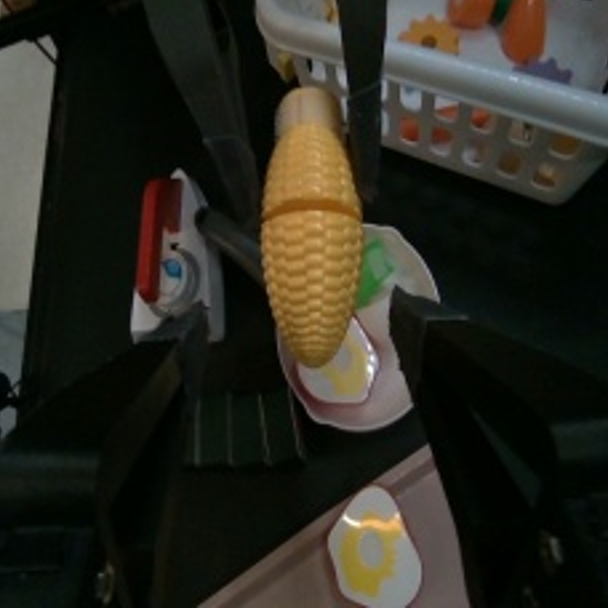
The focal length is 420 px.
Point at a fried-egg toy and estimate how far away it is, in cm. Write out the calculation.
Pixel: (372, 553)
Edges: (331, 560), (411, 540)
Span in pixels = √((411 - 331)² + (560 - 540)²) = 82 px
Actual span ≈ 5.1 cm
Depth = focal length × actual span / span in pixels = 420 × 5.1 / 82 = 26.1 cm
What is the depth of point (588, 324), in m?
0.291
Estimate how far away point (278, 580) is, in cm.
27.6
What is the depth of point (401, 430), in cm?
29.2
